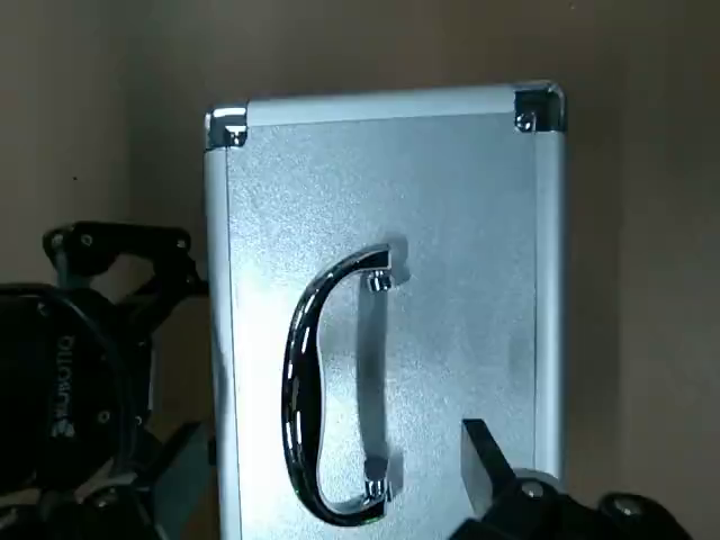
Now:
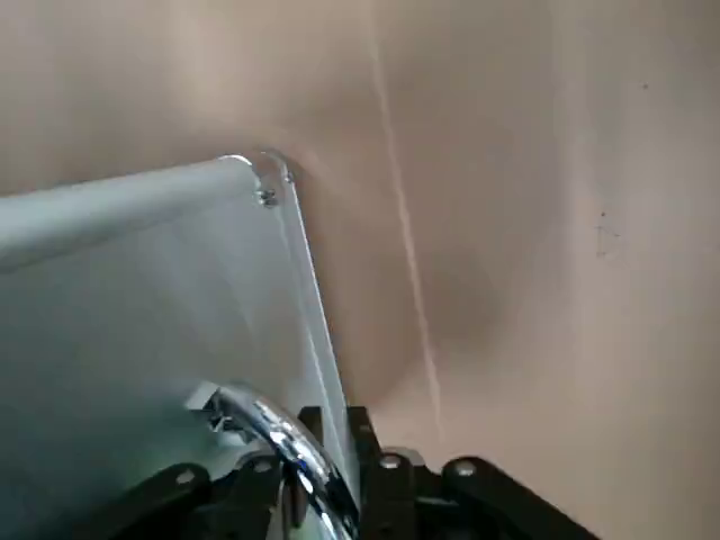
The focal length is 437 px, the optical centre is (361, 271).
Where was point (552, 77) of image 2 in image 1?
out of view
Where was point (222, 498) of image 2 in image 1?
on the gripper
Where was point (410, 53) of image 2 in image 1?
[638, 88]
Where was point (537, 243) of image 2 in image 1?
out of view
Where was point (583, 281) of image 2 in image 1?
out of view
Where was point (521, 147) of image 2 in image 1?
out of view
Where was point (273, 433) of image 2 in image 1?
moved
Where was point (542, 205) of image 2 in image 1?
out of view
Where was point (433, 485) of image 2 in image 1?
on the gripper
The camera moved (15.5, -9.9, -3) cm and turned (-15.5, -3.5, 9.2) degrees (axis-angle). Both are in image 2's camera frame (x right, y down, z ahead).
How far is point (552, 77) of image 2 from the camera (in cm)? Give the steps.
In image 1: out of view, so can't triangulate
Depth: about 27.0 cm
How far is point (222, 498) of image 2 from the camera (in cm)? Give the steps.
In image 1: it moves with the camera, so can't triangulate
Depth: about 10.3 cm
